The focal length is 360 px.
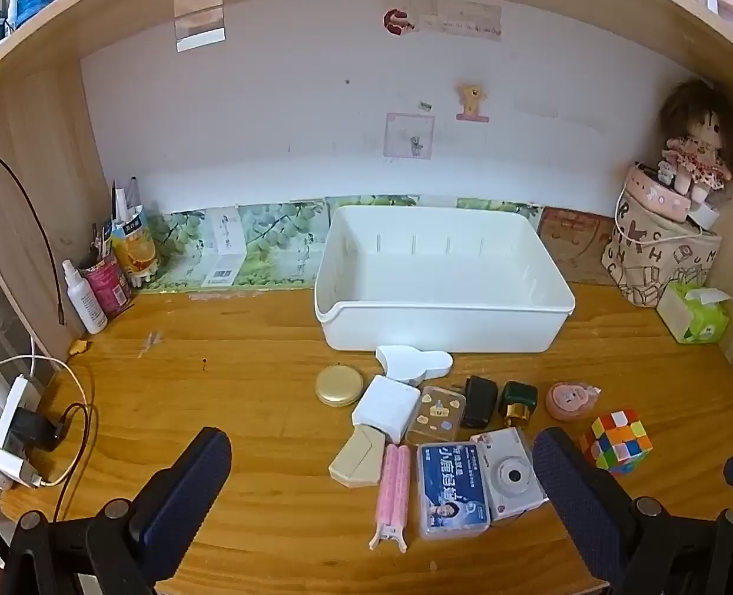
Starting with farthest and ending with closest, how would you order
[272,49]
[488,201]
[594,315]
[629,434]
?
[488,201] > [594,315] > [272,49] > [629,434]

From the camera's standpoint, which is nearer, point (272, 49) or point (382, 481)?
point (382, 481)

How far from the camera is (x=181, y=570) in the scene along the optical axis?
0.752 ft

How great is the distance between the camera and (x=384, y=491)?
0.939 feet

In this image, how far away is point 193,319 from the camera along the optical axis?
0.506 meters

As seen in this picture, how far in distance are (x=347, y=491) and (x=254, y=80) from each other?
547 mm

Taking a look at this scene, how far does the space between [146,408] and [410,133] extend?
529 mm

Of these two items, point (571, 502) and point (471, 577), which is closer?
point (571, 502)

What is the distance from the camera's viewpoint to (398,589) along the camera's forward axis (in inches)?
9.00

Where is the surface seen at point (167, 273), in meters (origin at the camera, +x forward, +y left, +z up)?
(0.604, 0.371, 0.050)

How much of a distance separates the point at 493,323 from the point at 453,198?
0.257m

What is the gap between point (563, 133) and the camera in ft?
1.571

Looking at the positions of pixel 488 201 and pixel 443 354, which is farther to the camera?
pixel 488 201

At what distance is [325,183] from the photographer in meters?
0.557

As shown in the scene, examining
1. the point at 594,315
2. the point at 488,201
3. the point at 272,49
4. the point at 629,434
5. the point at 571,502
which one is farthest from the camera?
the point at 488,201

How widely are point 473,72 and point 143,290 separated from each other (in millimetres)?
650

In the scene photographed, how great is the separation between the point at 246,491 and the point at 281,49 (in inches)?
22.02

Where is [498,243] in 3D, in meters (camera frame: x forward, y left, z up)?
(0.593, -0.228, 0.095)

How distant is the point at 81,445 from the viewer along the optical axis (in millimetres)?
322

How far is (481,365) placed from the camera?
0.425 metres

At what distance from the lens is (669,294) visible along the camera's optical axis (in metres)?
0.462

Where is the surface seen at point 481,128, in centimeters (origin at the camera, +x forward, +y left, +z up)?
(49.1, -17.3, 26.1)

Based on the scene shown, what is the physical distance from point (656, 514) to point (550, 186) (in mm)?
596
